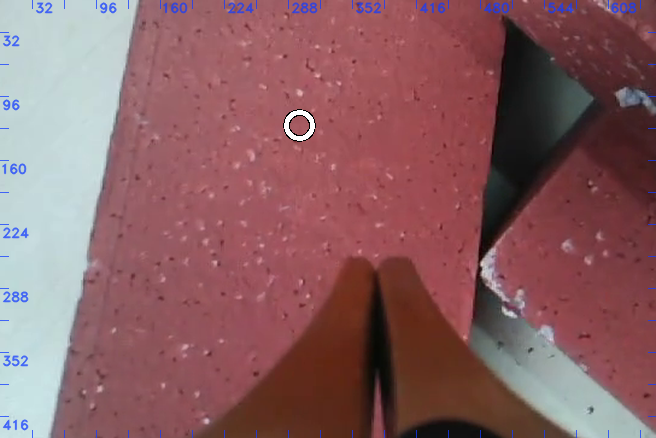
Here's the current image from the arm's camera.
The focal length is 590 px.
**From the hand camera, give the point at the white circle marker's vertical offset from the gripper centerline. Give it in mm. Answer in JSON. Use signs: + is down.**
{"down_mm": -12}

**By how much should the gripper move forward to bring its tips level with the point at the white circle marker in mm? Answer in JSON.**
{"value_mm": 77}

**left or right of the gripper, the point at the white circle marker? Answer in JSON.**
{"value": "left"}

